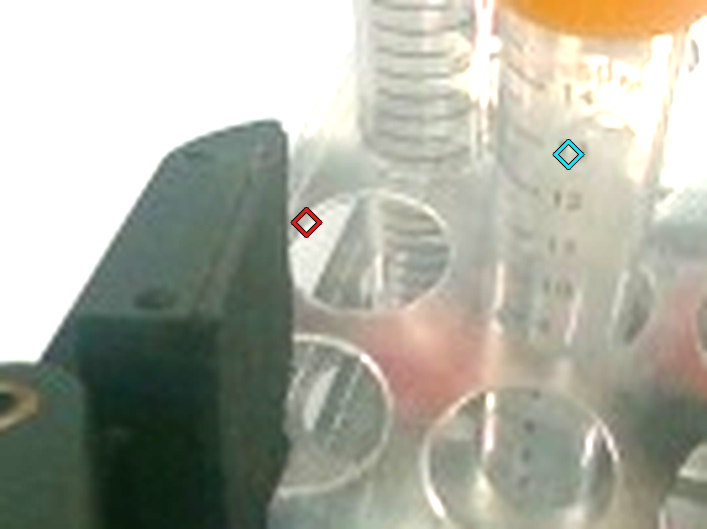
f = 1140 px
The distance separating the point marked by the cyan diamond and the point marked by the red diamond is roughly 4 centimetres.
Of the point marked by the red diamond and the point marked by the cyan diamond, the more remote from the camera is the point marked by the red diamond.
